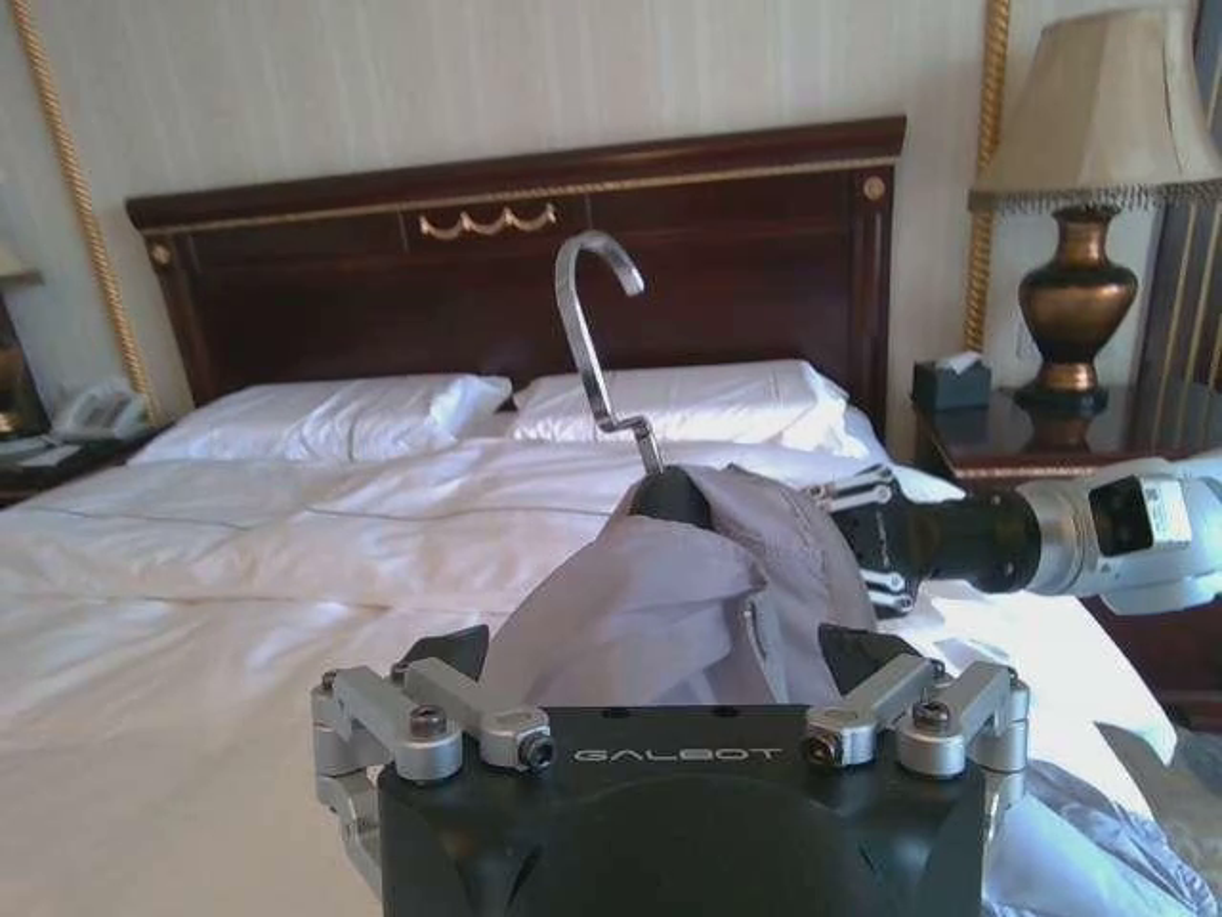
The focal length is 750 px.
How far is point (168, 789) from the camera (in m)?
0.719
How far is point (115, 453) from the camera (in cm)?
188.5
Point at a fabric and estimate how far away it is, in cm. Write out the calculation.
Location: (401, 415)
Endpoints: (165, 433), (493, 412)
Size in pixels = sqrt((493 - 165)**2 + (433 - 412)**2) = 329 px
Actual size ~ 77.7 cm
Distance = focal length * actual size / size in pixels = 750 * 77.7 / 329 = 177.1 cm
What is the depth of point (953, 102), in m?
1.640
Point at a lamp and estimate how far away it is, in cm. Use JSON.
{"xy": [1104, 134], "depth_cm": 129.7}
